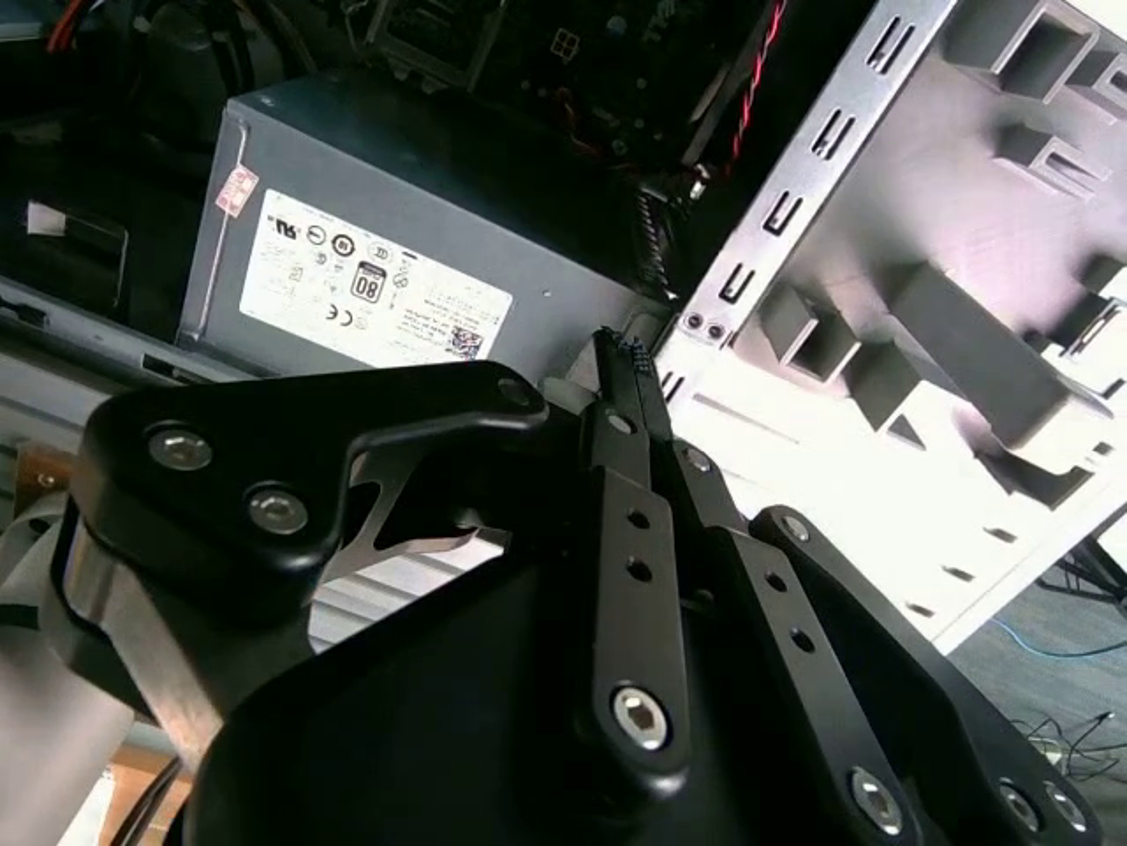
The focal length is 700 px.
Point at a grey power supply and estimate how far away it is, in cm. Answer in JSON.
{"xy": [384, 228], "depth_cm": 20.5}
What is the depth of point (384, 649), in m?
0.07
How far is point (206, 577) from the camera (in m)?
0.07
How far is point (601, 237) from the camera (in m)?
0.24
